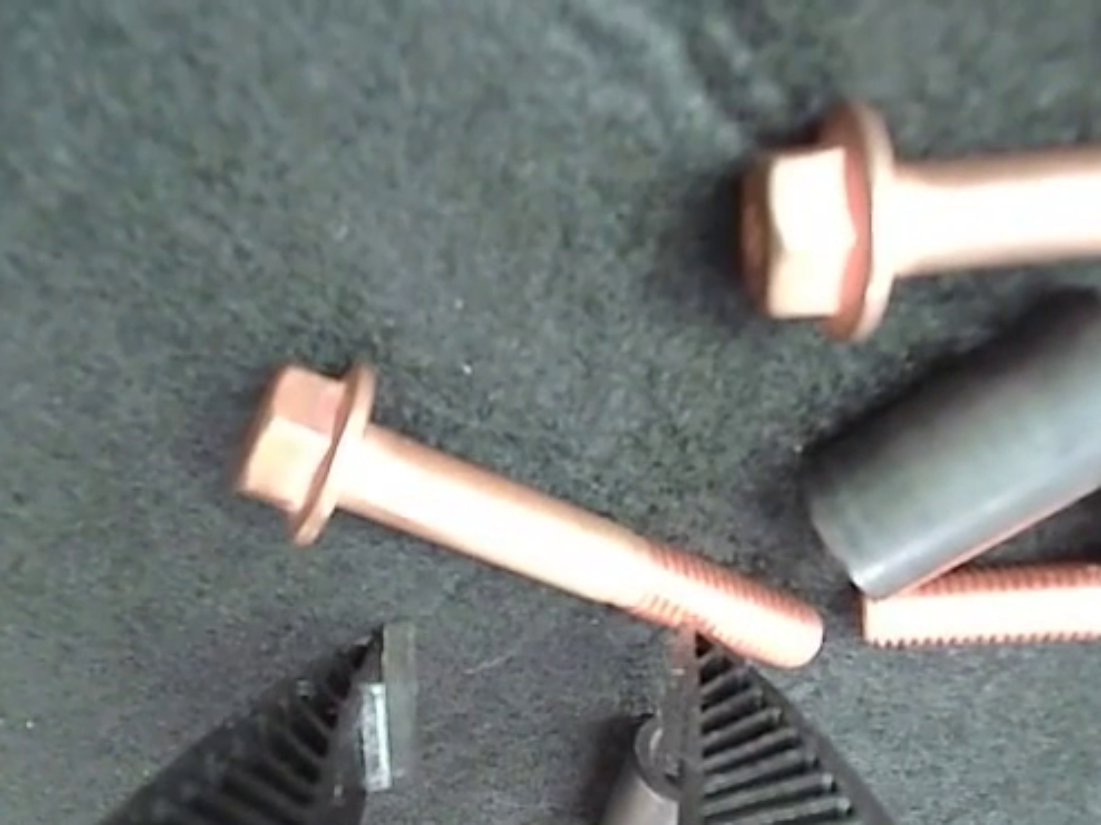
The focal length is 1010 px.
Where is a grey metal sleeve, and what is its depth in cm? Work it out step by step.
Location: (1059, 406)
Edges: (948, 374), (1033, 523)
Apparent size = sqrt((1033 - 948)^2 + (523 - 374)^2) = 172 px
Real size ≈ 1.6 cm
Depth = focal length * real size / apparent size = 1010 * 1.6 / 172 = 9.4 cm
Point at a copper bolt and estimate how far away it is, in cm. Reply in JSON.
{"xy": [317, 455], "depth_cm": 10.2}
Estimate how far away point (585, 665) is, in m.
0.13
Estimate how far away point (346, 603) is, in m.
0.13
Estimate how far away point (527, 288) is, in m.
0.10
